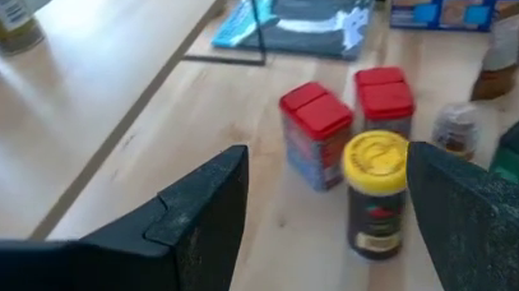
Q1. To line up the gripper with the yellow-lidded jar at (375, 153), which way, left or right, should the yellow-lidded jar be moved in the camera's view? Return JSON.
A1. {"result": "left"}

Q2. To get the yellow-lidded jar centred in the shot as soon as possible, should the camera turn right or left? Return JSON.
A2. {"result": "right"}

